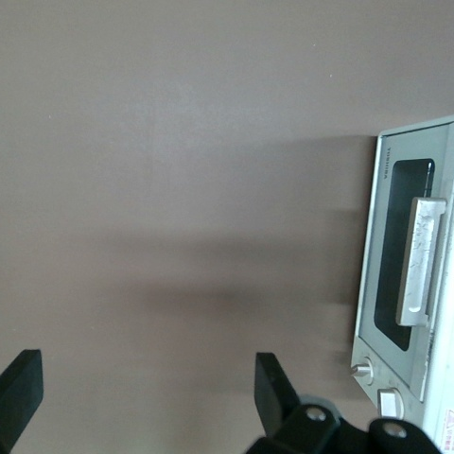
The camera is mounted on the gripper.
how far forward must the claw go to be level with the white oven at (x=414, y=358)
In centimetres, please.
23 cm.
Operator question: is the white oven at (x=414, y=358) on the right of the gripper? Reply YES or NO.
YES.
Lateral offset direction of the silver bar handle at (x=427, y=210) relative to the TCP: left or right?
Right.
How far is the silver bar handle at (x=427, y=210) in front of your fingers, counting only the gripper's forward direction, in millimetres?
213 mm.
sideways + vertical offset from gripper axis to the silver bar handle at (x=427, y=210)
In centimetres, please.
26 cm to the right, 4 cm up.
